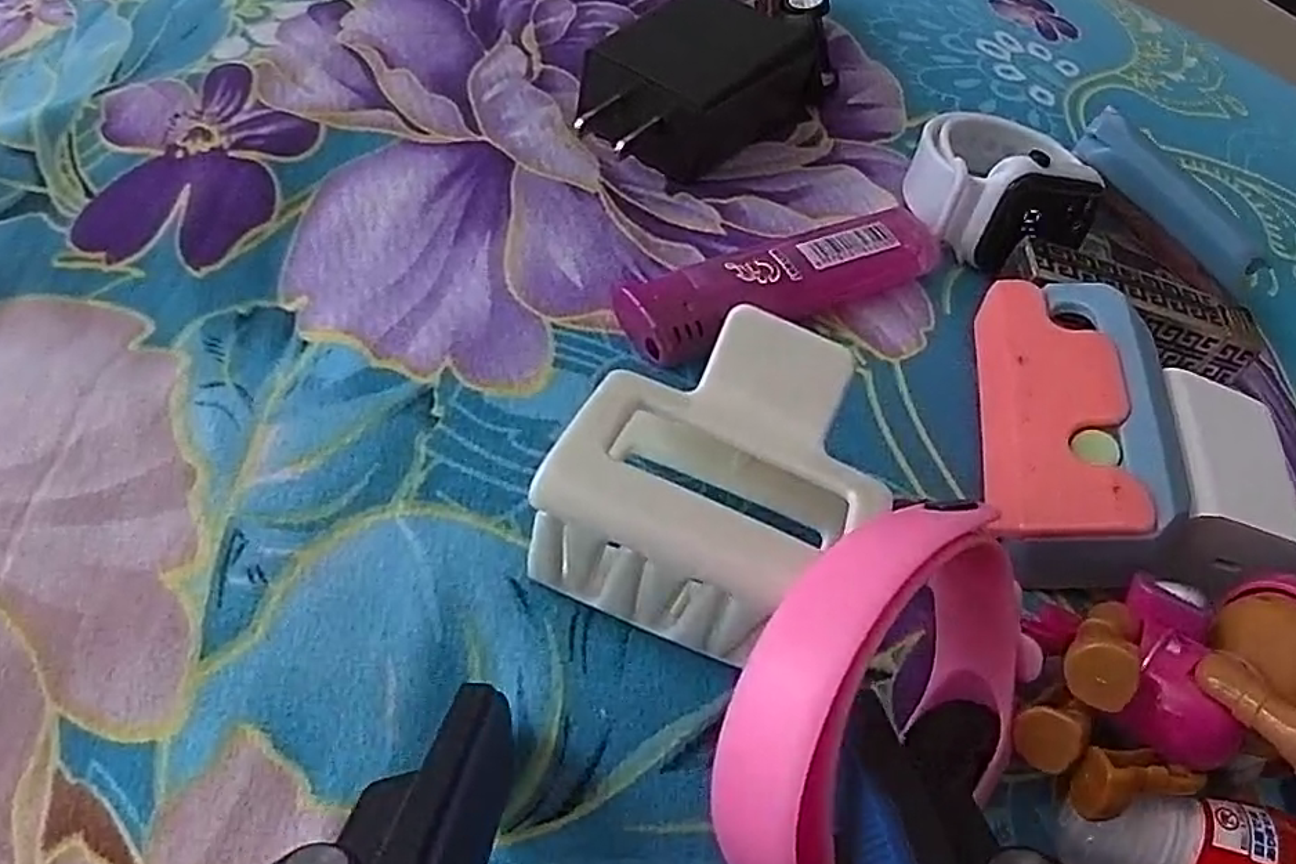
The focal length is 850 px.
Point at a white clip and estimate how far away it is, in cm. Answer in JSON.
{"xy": [640, 546], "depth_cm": 11.6}
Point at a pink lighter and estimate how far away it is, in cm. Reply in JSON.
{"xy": [670, 315], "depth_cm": 16.4}
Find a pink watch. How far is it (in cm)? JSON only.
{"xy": [800, 678], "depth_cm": 9.8}
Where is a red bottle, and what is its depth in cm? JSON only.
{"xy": [1199, 859], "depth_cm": 11.2}
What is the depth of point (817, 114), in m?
0.233
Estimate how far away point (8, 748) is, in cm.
10.6
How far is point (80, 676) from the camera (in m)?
0.116
